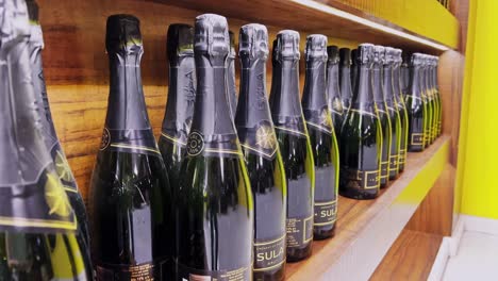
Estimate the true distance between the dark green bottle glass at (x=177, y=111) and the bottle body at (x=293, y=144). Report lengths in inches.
Approximately 7.7 in
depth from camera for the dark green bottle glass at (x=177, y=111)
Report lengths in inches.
Approximately 32.0 in
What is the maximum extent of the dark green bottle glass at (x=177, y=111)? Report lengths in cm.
Approximately 28.0 cm
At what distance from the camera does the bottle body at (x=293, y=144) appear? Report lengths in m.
Approximately 0.934 m
